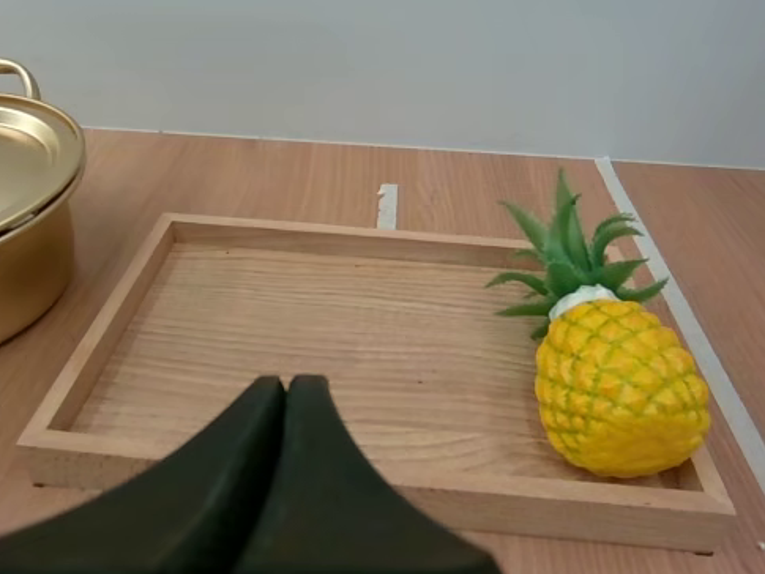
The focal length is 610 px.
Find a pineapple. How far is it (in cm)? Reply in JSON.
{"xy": [623, 395], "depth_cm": 20.8}
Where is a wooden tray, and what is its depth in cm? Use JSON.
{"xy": [223, 301], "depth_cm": 31.7}
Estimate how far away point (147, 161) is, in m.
0.456
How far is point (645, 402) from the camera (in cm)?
20.6
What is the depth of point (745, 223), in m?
0.410
